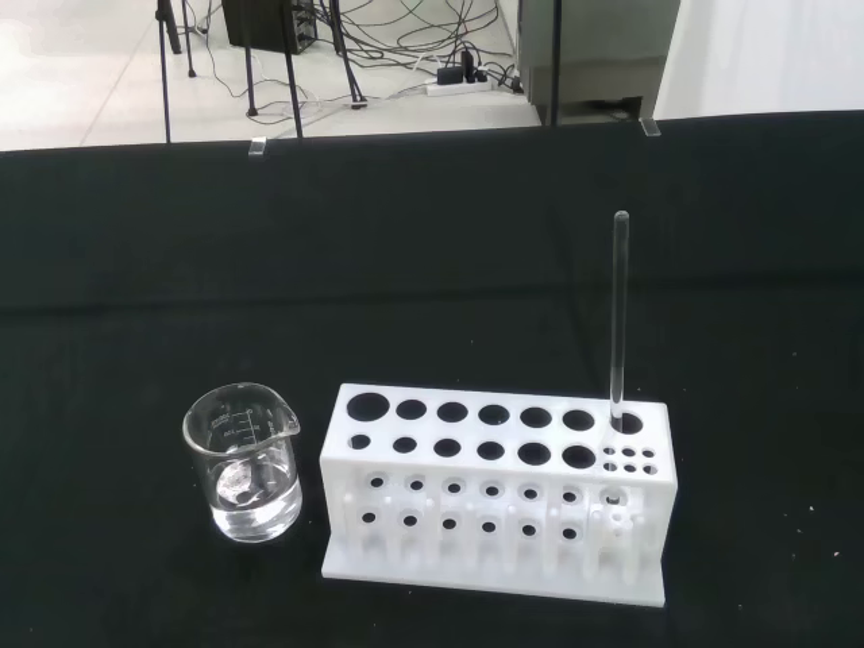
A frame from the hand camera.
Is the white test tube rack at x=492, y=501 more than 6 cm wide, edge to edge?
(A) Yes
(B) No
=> A
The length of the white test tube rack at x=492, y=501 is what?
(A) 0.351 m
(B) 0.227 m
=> B
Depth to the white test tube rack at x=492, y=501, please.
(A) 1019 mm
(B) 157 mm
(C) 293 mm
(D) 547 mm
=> D
